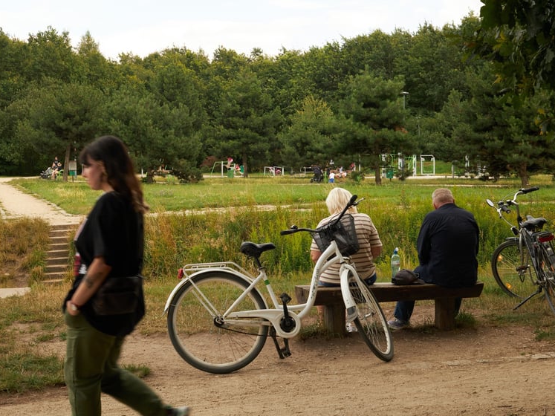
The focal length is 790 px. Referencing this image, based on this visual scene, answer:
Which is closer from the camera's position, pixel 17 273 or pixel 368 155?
pixel 17 273

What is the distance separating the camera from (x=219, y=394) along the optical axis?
19.4ft

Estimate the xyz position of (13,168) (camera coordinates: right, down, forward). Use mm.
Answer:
(-23351, -3509, 69712)

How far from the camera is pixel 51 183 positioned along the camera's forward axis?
133 feet

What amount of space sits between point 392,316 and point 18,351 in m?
4.10

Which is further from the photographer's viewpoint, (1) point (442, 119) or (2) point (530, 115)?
(1) point (442, 119)

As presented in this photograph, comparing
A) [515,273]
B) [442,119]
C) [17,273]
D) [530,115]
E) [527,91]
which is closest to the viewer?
[527,91]

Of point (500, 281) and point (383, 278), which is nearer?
point (500, 281)

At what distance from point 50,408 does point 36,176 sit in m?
64.2

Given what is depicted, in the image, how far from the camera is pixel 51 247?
15843 millimetres

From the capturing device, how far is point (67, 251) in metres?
15.6

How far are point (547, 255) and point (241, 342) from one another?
12.4 ft

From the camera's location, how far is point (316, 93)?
79.0m

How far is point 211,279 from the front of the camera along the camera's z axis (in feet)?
22.0

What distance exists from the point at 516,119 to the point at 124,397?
94.7 ft

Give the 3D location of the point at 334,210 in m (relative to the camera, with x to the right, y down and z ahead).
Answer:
(0.55, 0.03, 7.62)

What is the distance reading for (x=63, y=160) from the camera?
64504 millimetres

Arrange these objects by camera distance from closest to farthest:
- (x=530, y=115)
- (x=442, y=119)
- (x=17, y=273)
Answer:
(x=17, y=273) → (x=530, y=115) → (x=442, y=119)

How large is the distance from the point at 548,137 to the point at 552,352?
2161 mm

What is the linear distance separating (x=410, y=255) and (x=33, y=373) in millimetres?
9696

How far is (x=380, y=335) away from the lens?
6991 mm

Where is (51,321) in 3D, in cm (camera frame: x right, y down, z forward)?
(-255, 128, 892)

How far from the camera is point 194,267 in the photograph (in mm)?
6749
